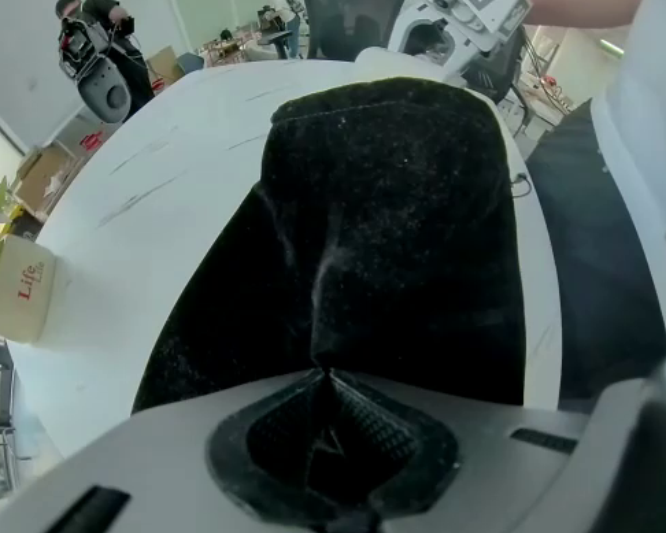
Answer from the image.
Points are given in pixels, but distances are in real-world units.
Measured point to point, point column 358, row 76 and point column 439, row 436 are 43.9 cm apart.
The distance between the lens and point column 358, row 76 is 27.4 cm.
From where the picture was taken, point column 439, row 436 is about 5.7 cm away.
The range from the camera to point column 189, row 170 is 18.0 cm.
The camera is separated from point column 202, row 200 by 16.2 cm.
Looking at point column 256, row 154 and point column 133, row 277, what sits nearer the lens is point column 133, row 277.
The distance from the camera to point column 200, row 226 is 15.1 cm.
